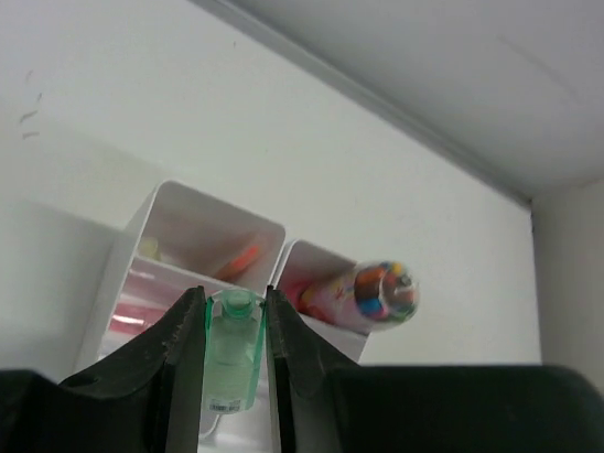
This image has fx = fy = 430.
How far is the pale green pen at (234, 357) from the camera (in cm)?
15.5
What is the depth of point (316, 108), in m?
0.543
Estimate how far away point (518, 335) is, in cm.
64.0
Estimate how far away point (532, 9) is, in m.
0.495
